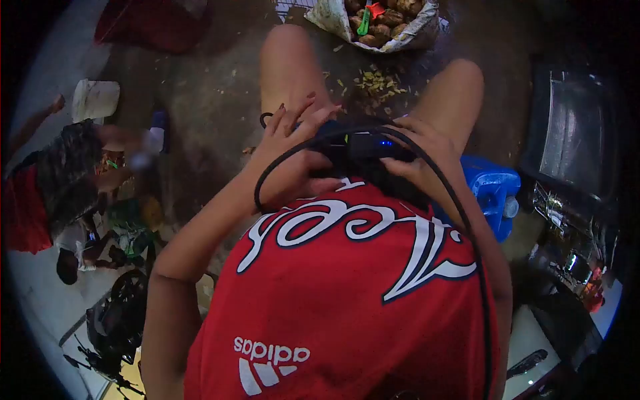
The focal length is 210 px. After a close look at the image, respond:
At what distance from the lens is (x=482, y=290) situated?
12.1 cm

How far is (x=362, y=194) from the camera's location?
0.735ft

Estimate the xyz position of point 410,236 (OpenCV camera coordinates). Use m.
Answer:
(0.077, 0.031, 0.158)

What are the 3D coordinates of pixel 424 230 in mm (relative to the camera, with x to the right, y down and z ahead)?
(94, 29, 164)

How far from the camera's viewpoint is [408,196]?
285 mm

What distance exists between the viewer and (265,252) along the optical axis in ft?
0.47

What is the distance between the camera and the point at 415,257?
0.465 feet

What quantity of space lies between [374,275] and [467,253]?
93 millimetres

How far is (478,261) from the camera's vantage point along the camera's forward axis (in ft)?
0.45

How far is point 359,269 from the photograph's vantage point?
0.13m

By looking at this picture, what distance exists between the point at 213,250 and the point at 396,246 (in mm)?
206

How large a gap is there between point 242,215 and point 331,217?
0.12 meters

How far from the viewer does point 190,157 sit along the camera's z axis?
91.1cm

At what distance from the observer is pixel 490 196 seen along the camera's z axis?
0.50 metres

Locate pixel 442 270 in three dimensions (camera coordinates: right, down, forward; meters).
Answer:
(0.097, 0.056, 0.133)
